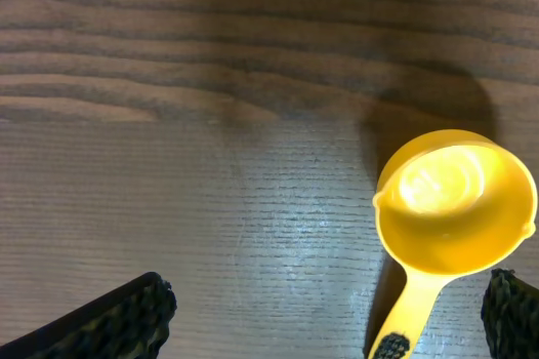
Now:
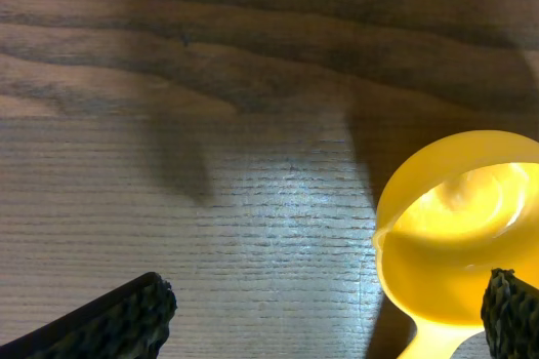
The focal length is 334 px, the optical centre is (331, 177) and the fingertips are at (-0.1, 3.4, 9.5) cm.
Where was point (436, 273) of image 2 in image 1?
[422, 238]
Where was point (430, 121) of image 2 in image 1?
[416, 126]
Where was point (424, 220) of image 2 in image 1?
[413, 197]
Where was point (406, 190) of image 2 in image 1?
[396, 168]
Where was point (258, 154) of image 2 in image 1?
[292, 149]
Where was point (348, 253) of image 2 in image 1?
[356, 227]
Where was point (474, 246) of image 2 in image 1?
[451, 219]
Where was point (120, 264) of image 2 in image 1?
[184, 233]
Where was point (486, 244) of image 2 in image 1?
[460, 217]
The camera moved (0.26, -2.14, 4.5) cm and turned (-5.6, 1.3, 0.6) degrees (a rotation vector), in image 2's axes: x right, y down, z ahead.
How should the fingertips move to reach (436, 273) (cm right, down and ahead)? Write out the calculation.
In image 1: (422, 238)
Lens distortion: small
With the camera's turn undone = (422, 238) rotated by (5.6, -1.3, -0.6) degrees = (413, 204)
Disparity in y = 204 − 273 = -69 px
Pixels from centre = 204 − 177 = 27 px
Depth = (focal length × move down − pixels from centre × move ahead) ÷ disparity = (334 × (-2.14) − 27 × 4.5) ÷ (-69) = (-714.76 − 121.5) ÷ (-69) = -836.26 ÷ (-69) = 12.1 cm
Right of the camera = (x − centre x) × depth ÷ focal length = (436 − 331) × 12.1 ÷ 334 = 3.8 cm
Down from the camera = (y − centre y) × depth ÷ focal length = (273 − 177) × 12.1 ÷ 334 = 3.5 cm
Offset = (right, down, depth) − fingertips = (3.8, 3.5, 12.1) − (-0.1, 3.4, 9.5) = (3.9, 0.1, 2.6) cm
Between the fingers? no
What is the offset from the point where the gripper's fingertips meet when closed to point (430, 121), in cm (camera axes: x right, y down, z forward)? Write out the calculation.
In image 1: (416, 126)
Lens distortion: small
With the camera's turn undone = (416, 126) rotated by (5.6, -1.3, -0.6) degrees = (409, 91)
Disparity in y = 91 − 121 = -30 px
Pixels from centre = 91 − 177 = -86 px
Depth = (focal length × move down − pixels from centre × move ahead) ÷ disparity = (334 × (-2.14) − (-86) × 4.5) ÷ (-30) = (-714.76 − (-387)) ÷ (-30) = -327.76 ÷ (-30) = 10.9 cm
Right of the camera = (x − centre x) × depth ÷ focal length = (430 − 331) × 10.9 ÷ 334 = 3.2 cm
Down from the camera = (y − centre y) × depth ÷ focal length = (121 − 177) × 10.9 ÷ 334 = -1.8 cm
Offset = (right, down, depth) − fingertips = (3.2, -1.8, 10.9) − (-0.1, 3.4, 9.5) = (3.3, -5.2, 1.4) cm
Between the fingers? no
